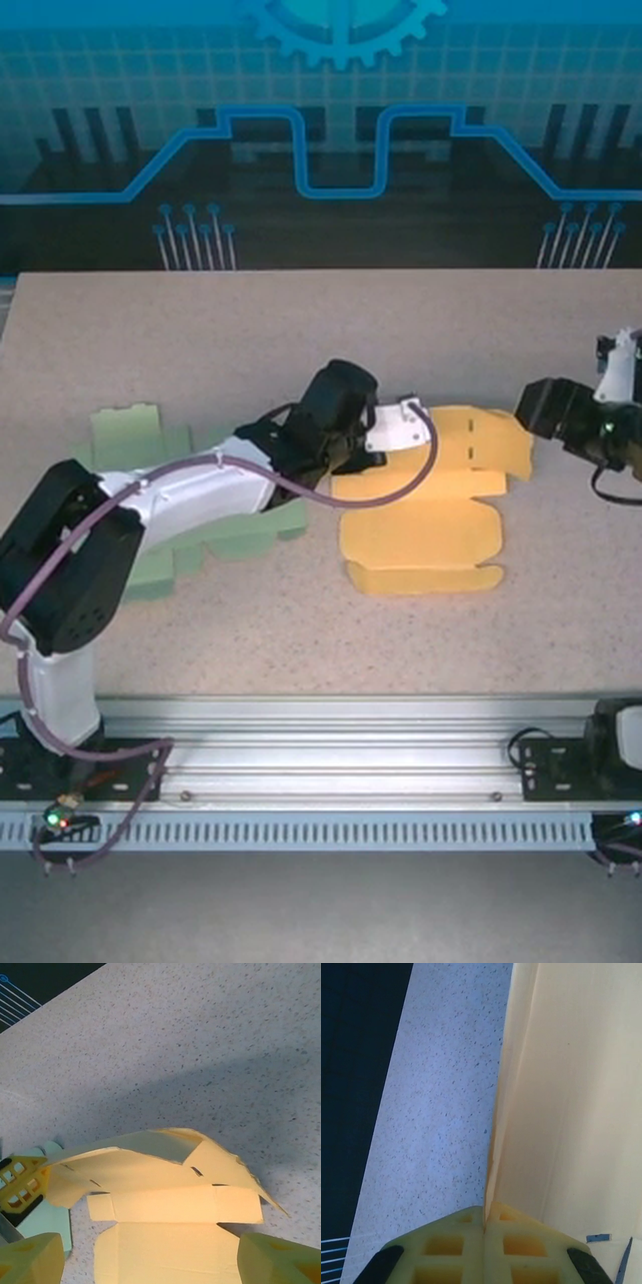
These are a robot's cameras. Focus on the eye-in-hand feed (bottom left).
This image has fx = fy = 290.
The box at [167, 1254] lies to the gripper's right.
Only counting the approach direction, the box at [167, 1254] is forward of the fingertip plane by 6.3 inches.
